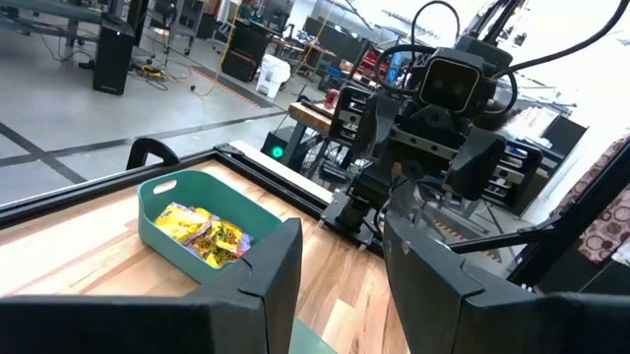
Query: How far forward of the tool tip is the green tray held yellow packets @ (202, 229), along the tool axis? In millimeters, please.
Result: about 333 millimeters
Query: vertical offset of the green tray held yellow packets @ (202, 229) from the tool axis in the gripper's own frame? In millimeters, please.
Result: 182 millimeters down
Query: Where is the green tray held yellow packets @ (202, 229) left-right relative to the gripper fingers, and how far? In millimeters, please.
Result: 186 millimeters left
